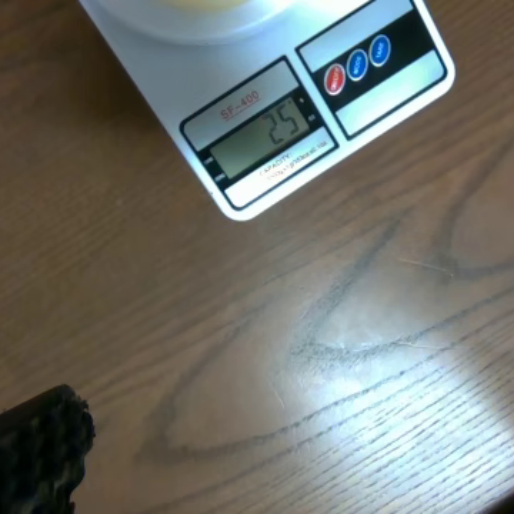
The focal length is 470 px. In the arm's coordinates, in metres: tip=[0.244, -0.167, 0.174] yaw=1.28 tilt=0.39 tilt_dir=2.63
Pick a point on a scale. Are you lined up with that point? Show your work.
Scale: pixel (277, 80)
Spot straight below the gripper: (283, 291)
Offset right in the picture ≈ -0.004 m
Offset up in the picture ≈ 0.116 m
Picture right, in the arm's axes = (cos(yaw), sin(yaw)) = (cos(1.28), sin(1.28)) = (0.287, 0.958)
Picture up, in the arm's axes = (-sin(yaw), cos(yaw)) = (-0.958, 0.287)
Move = offset right * picture right + offset up * picture up = -0.004 * (0.287, 0.958) + 0.116 * (-0.958, 0.287) = (-0.112, 0.029) m
New position = tip + move = (0.244, -0.167) + (-0.112, 0.029) = (0.132, -0.138) m
Distance to move = sqrt((-0.112)^2 + 0.029^2) = 0.116 m
Lined up (within 0.02 m)? 0.116 >= 0.02, so no
